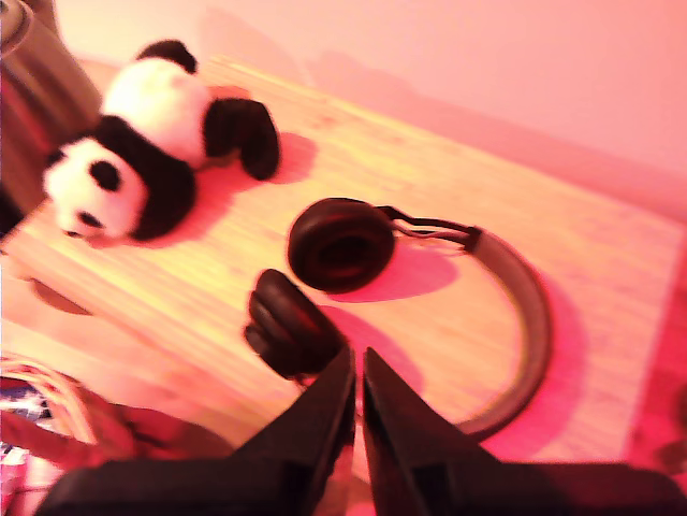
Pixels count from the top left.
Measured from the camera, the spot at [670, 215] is 56 centimeters away.
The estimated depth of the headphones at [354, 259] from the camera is 33 centimeters.
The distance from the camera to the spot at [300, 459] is 8 centimeters.
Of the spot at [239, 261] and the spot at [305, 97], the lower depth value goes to the spot at [239, 261].
